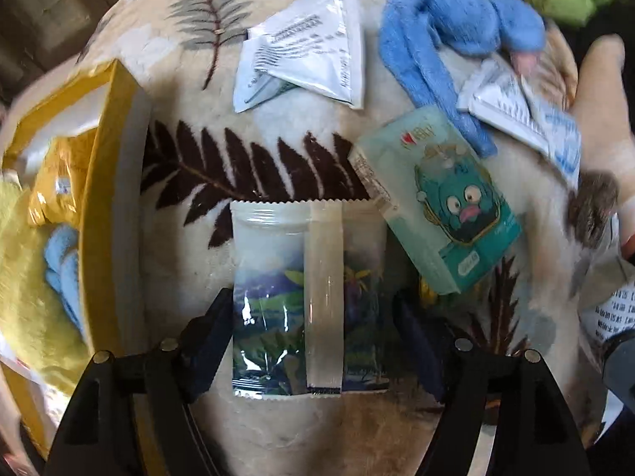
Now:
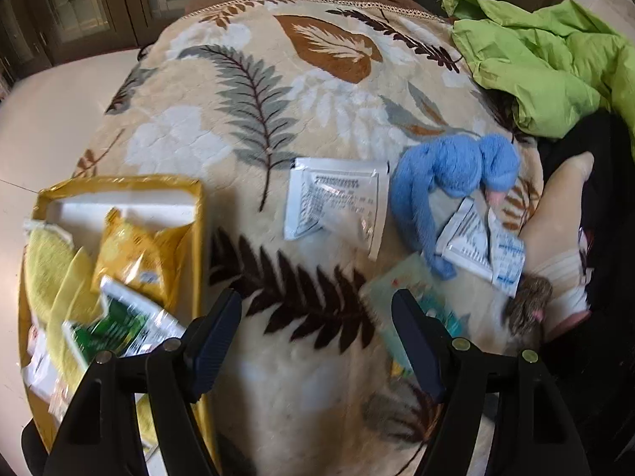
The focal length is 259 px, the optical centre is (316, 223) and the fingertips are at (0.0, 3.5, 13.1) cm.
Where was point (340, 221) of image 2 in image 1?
[298, 70]
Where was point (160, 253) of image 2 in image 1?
[73, 153]
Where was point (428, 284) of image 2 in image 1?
[459, 145]
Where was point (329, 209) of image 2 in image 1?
[287, 61]
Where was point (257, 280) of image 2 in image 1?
[198, 173]
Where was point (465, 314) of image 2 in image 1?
[519, 212]
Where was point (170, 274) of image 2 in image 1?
[81, 175]
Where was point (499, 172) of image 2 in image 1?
[520, 26]
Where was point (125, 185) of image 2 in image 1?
[61, 104]
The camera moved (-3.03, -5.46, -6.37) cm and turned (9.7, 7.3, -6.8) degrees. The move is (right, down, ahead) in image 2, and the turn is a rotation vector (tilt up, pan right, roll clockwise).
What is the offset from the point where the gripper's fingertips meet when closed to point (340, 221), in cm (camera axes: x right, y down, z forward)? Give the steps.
Match in image 1: (298, 70)
Lens distortion: too large to triangulate
Depth by eye ≈ 18.2 cm
Right of the camera = (x - centre x) × depth / focal length = (340 - 316) × 18.2 / 259 = 1.7 cm
Down from the camera = (y - centre y) × depth / focal length = (221 - 223) × 18.2 / 259 = -0.1 cm
Offset = (right, down, depth) - fingertips = (1.7, -0.1, 18.2) - (0.0, 3.5, 13.1) = (1.7, -3.6, 5.1) cm
Would the fingertips close on that exact spot? no
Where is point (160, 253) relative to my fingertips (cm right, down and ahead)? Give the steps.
Match in image 1: (73, 153)
Lens distortion: too large to triangulate
Depth by eye ≈ 13.9 cm
Right of the camera ≈ -9.7 cm
Down from the camera ≈ 1.8 cm
Offset = (right, down, depth) - fingertips = (-9.7, 1.8, 13.9) - (0.0, 3.5, 13.1) = (-9.7, -1.7, 0.8) cm
Would the fingertips close on that exact spot? no
